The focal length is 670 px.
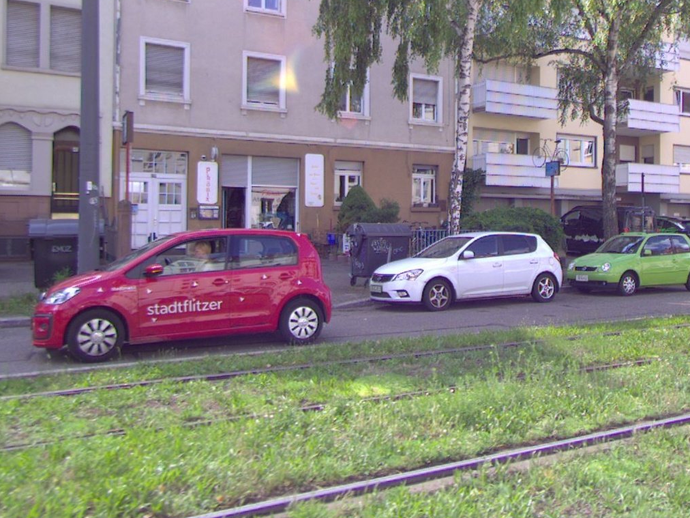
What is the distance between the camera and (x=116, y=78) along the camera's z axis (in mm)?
21374

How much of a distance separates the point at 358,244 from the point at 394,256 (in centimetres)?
231

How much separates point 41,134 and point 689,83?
96.4 feet

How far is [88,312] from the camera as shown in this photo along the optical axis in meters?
7.86

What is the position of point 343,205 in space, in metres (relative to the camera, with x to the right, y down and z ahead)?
(0.01, -1.62, 21.34)

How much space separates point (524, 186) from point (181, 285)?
22.4 metres

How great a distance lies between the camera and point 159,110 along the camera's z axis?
21.9 m

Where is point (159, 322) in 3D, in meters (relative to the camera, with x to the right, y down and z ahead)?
(-2.12, 0.70, 8.16)

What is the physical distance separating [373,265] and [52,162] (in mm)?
12874

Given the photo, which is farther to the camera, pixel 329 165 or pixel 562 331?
pixel 329 165

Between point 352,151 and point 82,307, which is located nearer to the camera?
point 82,307

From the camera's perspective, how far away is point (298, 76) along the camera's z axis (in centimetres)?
2374

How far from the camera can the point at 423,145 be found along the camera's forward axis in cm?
2603

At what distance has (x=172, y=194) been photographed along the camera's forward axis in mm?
24619

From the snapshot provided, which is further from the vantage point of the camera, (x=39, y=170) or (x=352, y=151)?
(x=352, y=151)

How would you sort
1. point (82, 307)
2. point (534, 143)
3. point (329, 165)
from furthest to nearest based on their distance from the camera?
point (534, 143) → point (329, 165) → point (82, 307)

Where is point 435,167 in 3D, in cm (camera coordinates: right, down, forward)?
(361, -347, 2630)

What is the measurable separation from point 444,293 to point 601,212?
776 cm

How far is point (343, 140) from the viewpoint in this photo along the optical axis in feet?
80.5

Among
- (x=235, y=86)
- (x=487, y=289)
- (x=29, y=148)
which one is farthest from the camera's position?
(x=235, y=86)

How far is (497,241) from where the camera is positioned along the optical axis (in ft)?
44.5

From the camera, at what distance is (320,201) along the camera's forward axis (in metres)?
24.4

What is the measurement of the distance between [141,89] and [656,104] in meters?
22.5
